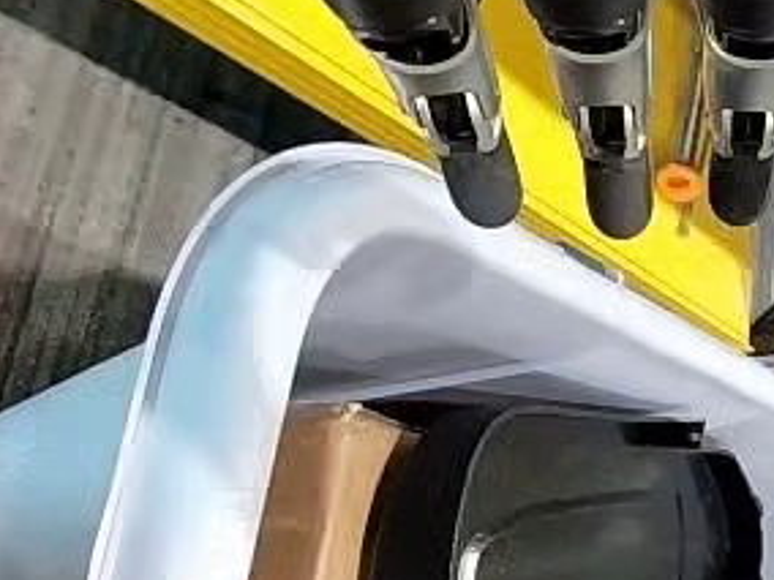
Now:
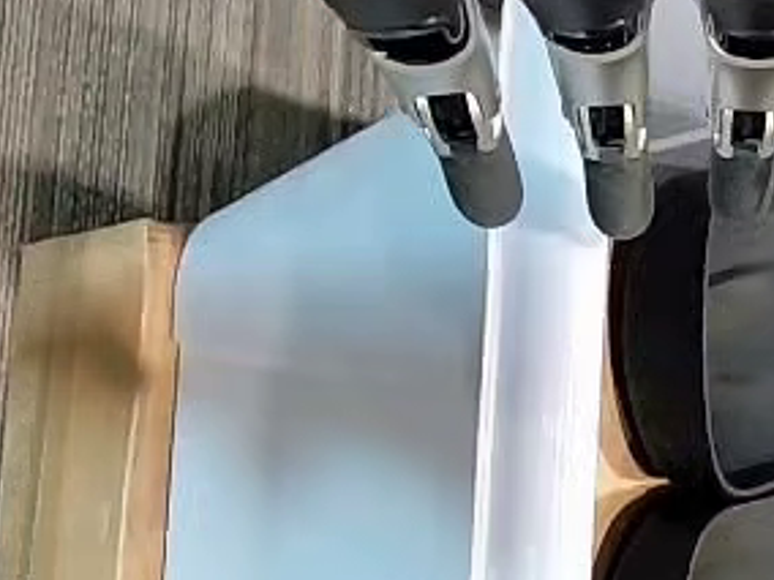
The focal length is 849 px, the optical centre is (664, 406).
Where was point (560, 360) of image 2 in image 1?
out of view
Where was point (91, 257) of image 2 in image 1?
out of view
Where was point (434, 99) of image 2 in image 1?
on the gripper
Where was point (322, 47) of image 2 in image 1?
hidden
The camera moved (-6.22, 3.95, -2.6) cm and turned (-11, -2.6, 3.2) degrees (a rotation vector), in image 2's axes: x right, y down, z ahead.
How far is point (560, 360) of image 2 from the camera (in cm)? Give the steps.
Same point in image 1: out of view, so can't triangulate
Depth: about 20.3 cm
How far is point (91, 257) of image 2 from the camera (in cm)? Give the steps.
Same point in image 1: out of view, so can't triangulate
Depth: about 42.8 cm
